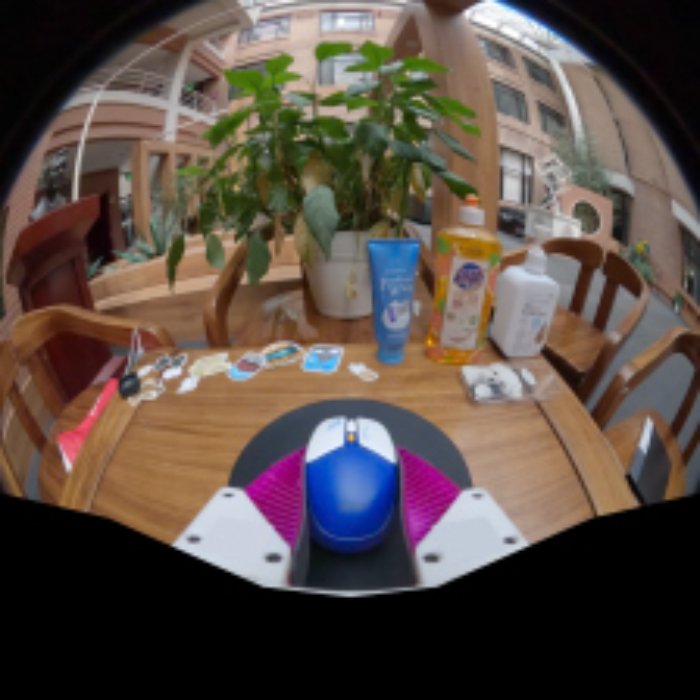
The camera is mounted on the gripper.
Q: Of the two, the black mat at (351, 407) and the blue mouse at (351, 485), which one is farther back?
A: The black mat.
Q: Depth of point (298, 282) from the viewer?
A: 132.6 centimeters.
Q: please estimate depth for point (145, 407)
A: 28.0 centimeters.
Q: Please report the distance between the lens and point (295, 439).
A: 25.3 centimeters.
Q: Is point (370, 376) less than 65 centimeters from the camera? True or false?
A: True.
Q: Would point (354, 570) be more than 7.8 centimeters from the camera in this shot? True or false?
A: True.
